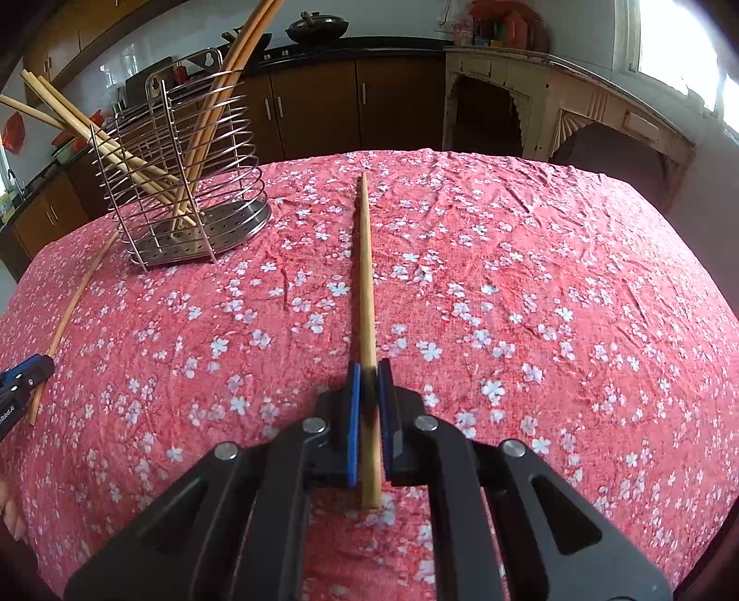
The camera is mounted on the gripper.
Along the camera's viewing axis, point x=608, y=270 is 0.18 m out.
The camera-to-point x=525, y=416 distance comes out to 0.11 m.
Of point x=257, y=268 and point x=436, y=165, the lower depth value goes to point x=257, y=268.
